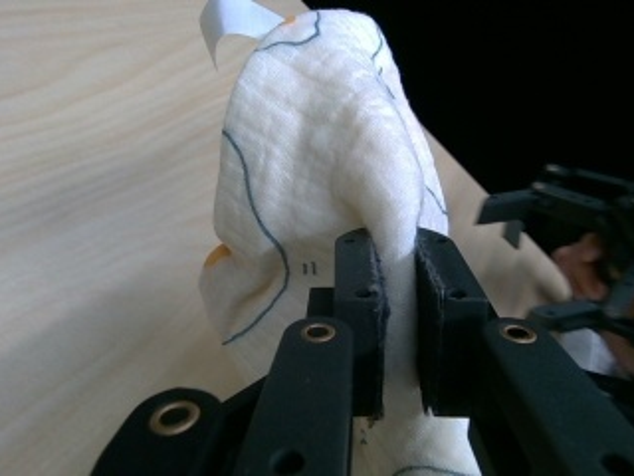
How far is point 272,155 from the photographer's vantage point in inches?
4.85

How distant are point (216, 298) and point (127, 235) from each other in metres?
0.070

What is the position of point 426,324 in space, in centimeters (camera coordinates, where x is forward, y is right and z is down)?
(8.4, 2.2, 1.7)

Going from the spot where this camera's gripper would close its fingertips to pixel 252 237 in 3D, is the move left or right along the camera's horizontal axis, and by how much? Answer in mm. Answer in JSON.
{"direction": "left", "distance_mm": 39}

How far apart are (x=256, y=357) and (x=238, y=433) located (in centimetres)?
9.3

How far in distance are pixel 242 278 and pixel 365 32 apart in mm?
92

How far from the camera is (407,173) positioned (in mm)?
96

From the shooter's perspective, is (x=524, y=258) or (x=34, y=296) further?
(x=524, y=258)

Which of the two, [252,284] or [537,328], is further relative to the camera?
[252,284]

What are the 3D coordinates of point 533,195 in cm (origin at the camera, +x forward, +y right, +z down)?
(28.2, 14.9, -2.9)

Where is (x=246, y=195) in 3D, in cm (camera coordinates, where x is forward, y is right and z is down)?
(13.0, -2.0, -1.3)

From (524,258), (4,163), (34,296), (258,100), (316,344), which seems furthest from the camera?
(524,258)

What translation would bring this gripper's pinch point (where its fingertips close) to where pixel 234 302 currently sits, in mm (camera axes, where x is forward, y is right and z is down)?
(46, -49, 16)

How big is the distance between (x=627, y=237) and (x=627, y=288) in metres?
0.038

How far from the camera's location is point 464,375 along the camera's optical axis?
0.253 feet

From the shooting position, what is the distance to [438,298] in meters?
0.077

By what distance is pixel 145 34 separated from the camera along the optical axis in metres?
0.287

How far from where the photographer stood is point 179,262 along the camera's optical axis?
0.213m

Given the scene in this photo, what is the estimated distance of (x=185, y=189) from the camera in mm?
237

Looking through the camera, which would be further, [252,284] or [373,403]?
[252,284]

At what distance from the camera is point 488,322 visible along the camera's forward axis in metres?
0.074

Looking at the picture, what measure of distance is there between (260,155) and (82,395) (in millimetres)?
115

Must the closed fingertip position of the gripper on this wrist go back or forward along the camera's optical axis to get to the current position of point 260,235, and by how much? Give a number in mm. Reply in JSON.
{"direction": "forward", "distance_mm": 21}

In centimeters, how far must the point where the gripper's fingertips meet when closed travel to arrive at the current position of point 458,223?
26.5

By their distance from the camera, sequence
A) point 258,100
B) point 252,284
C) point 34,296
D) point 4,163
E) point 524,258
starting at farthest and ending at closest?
point 524,258, point 4,163, point 34,296, point 252,284, point 258,100

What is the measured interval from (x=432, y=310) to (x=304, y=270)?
6.1 centimetres

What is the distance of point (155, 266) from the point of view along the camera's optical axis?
206mm
